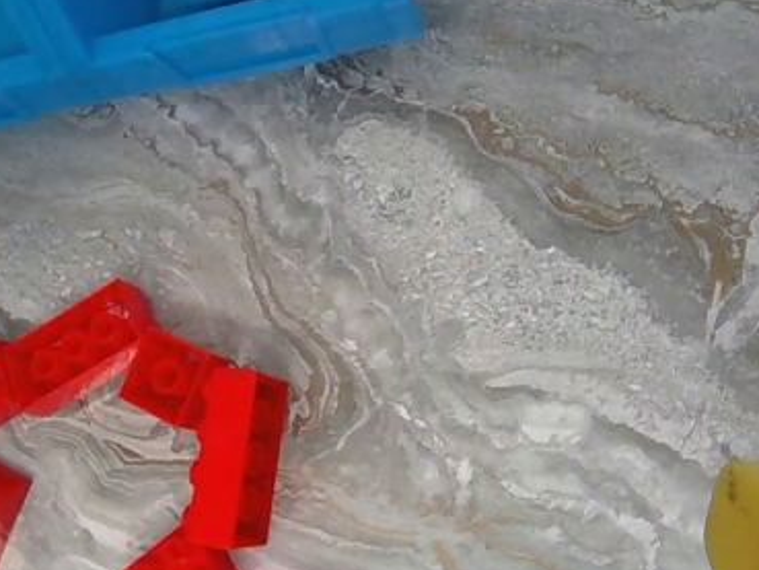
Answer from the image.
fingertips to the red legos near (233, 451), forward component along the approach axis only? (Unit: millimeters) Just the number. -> 158
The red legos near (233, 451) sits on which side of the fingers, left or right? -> left
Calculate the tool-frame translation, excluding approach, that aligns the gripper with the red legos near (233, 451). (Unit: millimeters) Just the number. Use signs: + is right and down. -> [-27, 135]
